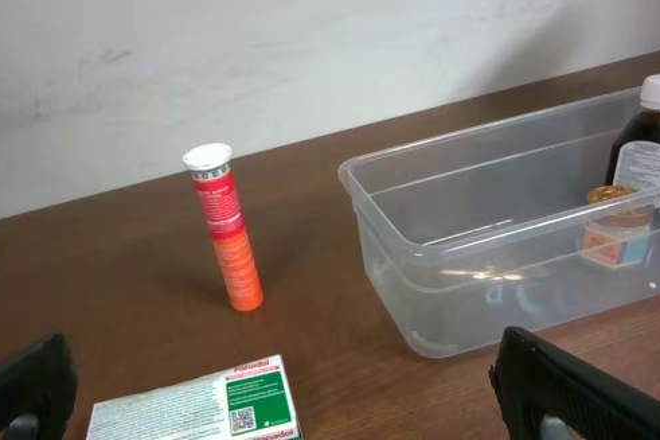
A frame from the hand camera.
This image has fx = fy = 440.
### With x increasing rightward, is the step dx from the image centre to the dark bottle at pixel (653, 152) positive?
yes

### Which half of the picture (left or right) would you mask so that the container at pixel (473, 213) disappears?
right

